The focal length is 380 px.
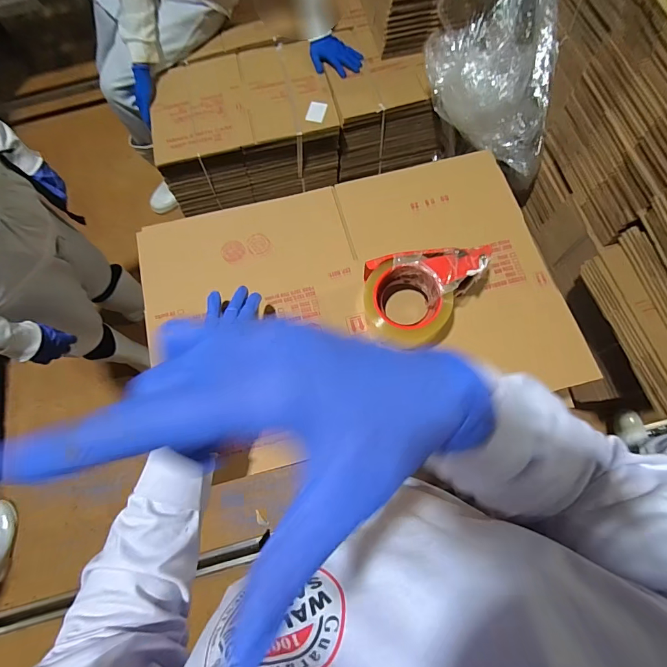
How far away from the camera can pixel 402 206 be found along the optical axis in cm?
54.6

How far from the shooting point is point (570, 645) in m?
0.162

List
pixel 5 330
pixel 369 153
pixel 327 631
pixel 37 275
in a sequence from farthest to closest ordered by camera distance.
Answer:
1. pixel 369 153
2. pixel 37 275
3. pixel 5 330
4. pixel 327 631

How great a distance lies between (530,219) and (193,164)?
3.373 feet

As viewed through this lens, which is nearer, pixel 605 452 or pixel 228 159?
pixel 605 452

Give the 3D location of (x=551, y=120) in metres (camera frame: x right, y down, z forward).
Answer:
(0.577, -0.563, 1.007)

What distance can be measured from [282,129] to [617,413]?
1.408m

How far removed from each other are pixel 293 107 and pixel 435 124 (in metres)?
0.431

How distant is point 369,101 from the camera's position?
107.6cm

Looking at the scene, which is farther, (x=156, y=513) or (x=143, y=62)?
(x=143, y=62)

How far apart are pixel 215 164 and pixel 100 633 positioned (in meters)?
1.116

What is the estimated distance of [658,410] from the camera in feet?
2.671

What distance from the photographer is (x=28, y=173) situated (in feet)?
2.777

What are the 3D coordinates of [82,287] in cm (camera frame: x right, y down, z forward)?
(-66.5, -12.3, 100.8)

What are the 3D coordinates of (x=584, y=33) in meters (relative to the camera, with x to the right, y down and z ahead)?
(0.567, -0.677, 0.859)

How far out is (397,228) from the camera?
0.539 meters

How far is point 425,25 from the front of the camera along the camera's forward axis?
3.411 feet

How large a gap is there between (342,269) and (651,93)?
751 millimetres

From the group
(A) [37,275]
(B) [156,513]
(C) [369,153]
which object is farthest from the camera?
(C) [369,153]

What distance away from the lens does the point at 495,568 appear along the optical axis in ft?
0.666

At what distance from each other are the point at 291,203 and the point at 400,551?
0.463 metres

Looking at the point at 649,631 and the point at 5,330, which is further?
the point at 5,330

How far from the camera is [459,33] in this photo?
1043 millimetres
